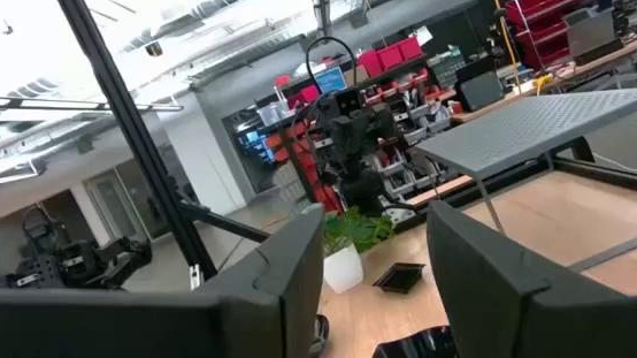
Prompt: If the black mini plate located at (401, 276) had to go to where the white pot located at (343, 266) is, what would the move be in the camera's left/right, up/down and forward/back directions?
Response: 0.088 m to the left / 0.004 m up / 0.040 m forward

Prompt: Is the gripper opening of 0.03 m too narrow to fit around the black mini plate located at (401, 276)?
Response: Yes

